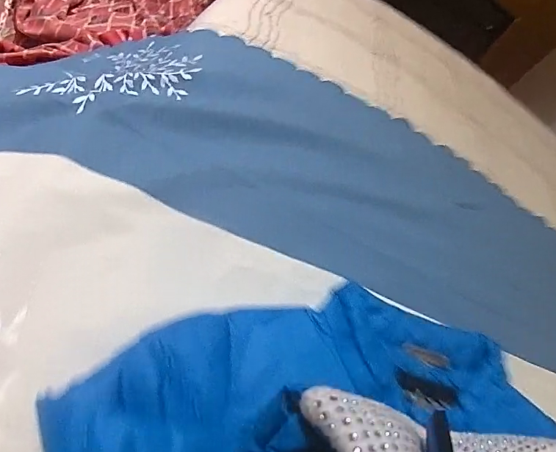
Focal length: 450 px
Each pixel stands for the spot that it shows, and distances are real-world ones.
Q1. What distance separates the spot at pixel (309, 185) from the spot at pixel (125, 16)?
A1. 0.647 metres.

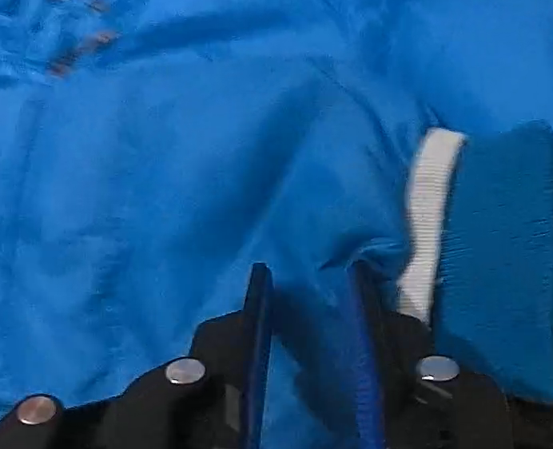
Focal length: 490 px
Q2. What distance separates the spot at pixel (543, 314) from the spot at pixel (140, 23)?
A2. 0.195 metres.

